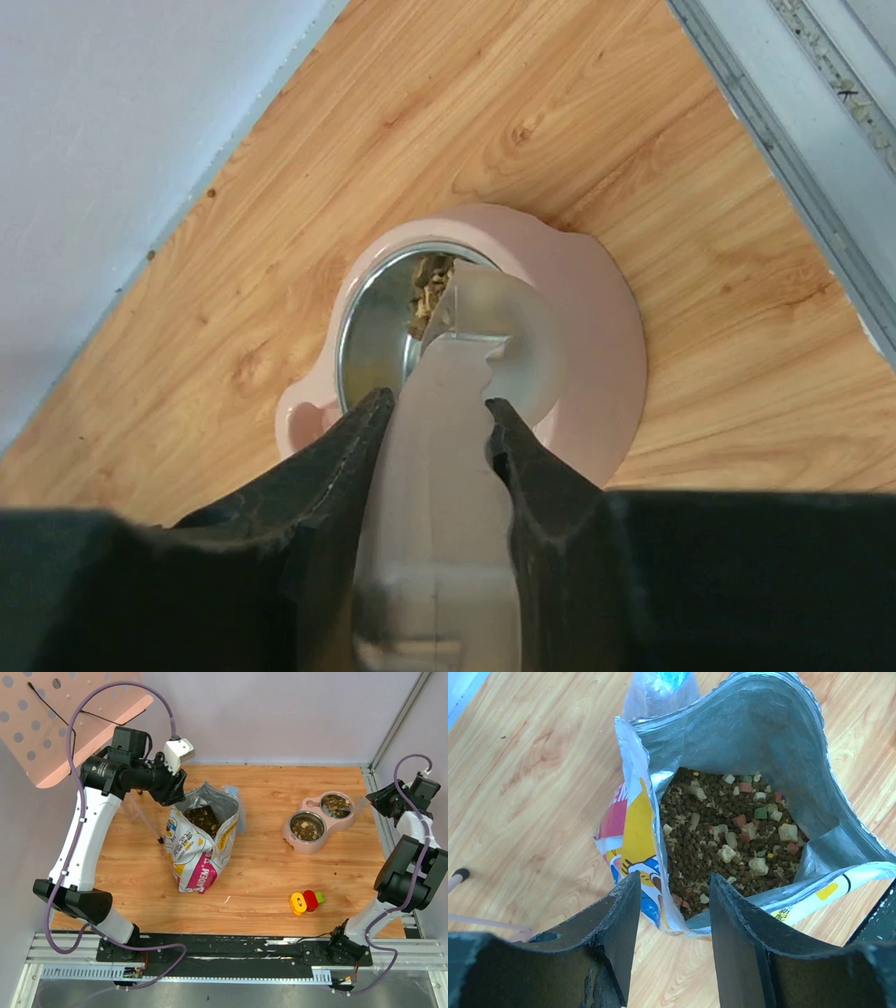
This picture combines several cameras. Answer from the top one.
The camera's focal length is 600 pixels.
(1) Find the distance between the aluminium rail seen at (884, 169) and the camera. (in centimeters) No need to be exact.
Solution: Roughly 21 cm from the viewpoint.
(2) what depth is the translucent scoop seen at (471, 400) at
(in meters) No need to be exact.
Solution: Approximately 0.14 m.
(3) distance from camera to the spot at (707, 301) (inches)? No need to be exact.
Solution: 9 in from the camera.
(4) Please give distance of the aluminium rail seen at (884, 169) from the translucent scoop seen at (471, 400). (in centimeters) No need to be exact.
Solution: Straight line: 18 cm.
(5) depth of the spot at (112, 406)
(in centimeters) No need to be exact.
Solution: Looks like 61 cm.
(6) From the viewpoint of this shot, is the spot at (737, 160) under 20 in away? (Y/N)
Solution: Y.
